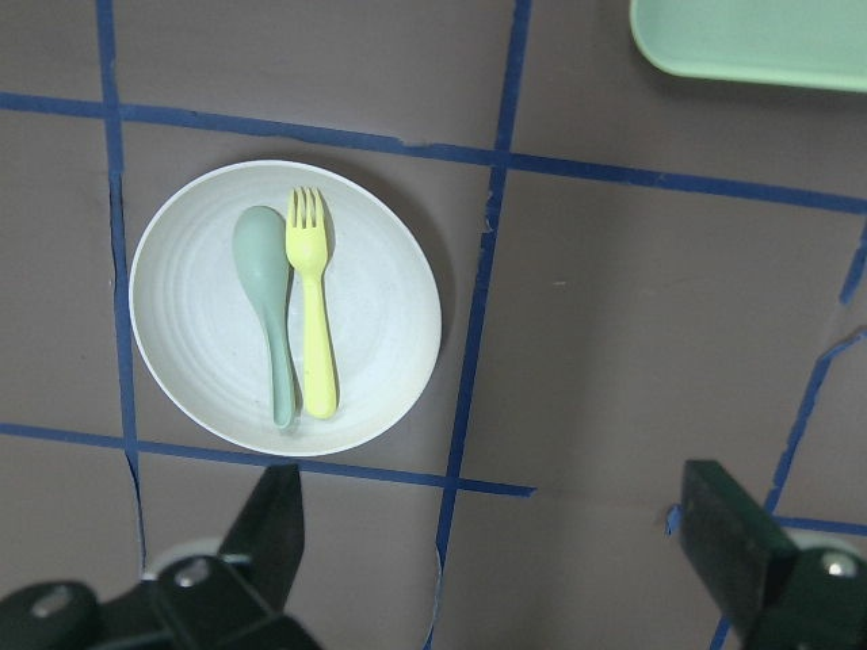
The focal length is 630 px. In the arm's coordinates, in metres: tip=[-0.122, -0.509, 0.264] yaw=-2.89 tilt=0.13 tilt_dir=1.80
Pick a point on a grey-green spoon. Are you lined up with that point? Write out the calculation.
Grey-green spoon: pixel (260, 229)
Where the gripper would land: (471, 248)
Offset right in the image ≈ -0.132 m
Offset up in the image ≈ 0.017 m
Image right, in the arm's axes = (cos(yaw), sin(yaw)) = (cos(-2.89), sin(-2.89)) = (-0.969, -0.249)
Image up, in the arm's axes = (-sin(yaw), cos(yaw)) = (0.249, -0.969)
Move = offset right · image right + offset up · image up = -0.132 · (-0.969, -0.249) + 0.017 · (0.249, -0.969) = (0.132, 0.016) m
New position = tip + move = (-0.122, -0.509) + (0.132, 0.016) = (0.010, -0.493) m
Distance to move = √(0.132² + 0.016²) = 0.133 m
Lined up (within 0.02 m)? 0.133 ≥ 0.02, so no
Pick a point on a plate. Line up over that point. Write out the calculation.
Plate: pixel (199, 339)
Where the gripper would land: (471, 248)
Offset right in the image ≈ -0.185 m
Offset up in the image ≈ -0.058 m
Image right, in the arm's axes = (cos(yaw), sin(yaw)) = (cos(-2.89), sin(-2.89)) = (-0.969, -0.249)
Image up, in the arm's axes = (-sin(yaw), cos(yaw)) = (0.249, -0.969)
Move = offset right · image right + offset up · image up = -0.185 · (-0.969, -0.249) + (-0.058) · (0.249, -0.969) = (0.165, 0.102) m
New position = tip + move = (-0.122, -0.509) + (0.165, 0.102) = (0.043, -0.407) m
Distance to move = √(0.165² + 0.102²) = 0.194 m
Already lined up (within 0.02 m)? 0.194 ≥ 0.02, so no
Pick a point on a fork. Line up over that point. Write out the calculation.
Fork: pixel (305, 222)
Where the gripper would land: (471, 248)
Offset right in the image ≈ -0.104 m
Offset up in the image ≈ 0.021 m
Image right, in the arm's axes = (cos(yaw), sin(yaw)) = (cos(-2.89), sin(-2.89)) = (-0.969, -0.249)
Image up, in the arm's axes = (-sin(yaw), cos(yaw)) = (0.249, -0.969)
Move = offset right · image right + offset up · image up = -0.104 · (-0.969, -0.249) + 0.021 · (0.249, -0.969) = (0.106, 0.006) m
New position = tip + move = (-0.122, -0.509) + (0.106, 0.006) = (-0.016, -0.503) m
Distance to move = √(0.106² + 0.006²) = 0.106 m
Already lined up (within 0.02 m)? 0.106 ≥ 0.02, so no
